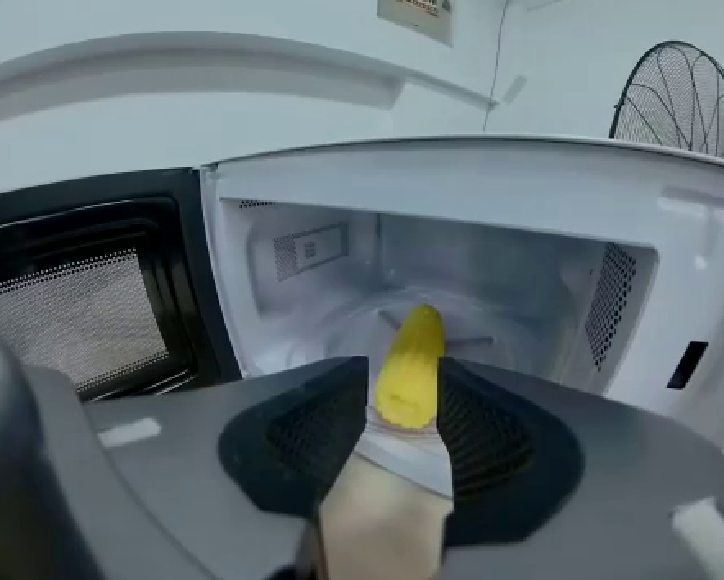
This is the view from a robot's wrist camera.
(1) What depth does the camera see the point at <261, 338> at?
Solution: Approx. 0.28 m.
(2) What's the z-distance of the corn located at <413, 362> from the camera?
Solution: Approx. 0.19 m.
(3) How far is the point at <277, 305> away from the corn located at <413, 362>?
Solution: Approx. 0.19 m.
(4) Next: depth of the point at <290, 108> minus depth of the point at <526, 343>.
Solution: Approx. 0.57 m.
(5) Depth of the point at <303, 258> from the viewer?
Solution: Approx. 0.34 m.
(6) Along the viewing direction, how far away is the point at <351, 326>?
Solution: Approx. 0.34 m.
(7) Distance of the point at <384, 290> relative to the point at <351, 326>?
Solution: Approx. 0.11 m.
